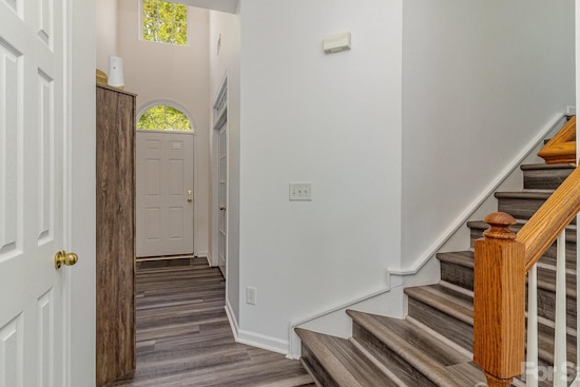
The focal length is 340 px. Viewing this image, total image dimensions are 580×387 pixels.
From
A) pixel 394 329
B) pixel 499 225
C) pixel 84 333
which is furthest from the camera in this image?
pixel 394 329

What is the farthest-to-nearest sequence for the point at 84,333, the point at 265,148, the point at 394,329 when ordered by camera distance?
1. the point at 265,148
2. the point at 394,329
3. the point at 84,333

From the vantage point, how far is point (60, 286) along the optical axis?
4.45 ft

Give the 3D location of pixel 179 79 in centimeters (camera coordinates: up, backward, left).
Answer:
(180, -545, 174)

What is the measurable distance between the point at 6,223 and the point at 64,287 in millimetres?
554

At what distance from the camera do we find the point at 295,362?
7.43ft

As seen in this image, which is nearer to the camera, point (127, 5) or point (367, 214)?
point (367, 214)

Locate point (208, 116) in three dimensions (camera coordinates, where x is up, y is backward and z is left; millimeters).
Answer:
(1242, -5548, 1320)

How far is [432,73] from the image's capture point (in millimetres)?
2190

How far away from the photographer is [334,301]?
89.7 inches

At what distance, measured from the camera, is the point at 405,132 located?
209cm

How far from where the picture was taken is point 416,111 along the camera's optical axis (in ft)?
6.97

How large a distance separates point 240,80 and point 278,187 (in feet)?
2.74

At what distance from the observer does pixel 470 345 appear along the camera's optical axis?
1.62 m

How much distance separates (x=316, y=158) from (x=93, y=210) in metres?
1.35

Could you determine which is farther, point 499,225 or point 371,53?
point 371,53

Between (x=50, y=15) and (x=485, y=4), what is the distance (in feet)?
8.40

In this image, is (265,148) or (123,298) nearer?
(123,298)

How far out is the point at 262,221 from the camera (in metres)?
2.48

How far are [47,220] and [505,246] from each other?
1.45m

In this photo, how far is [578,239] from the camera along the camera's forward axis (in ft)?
3.47

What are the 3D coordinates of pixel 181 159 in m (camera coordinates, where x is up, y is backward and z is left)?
(0.53, -5.43, 1.71)

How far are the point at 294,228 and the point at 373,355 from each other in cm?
94
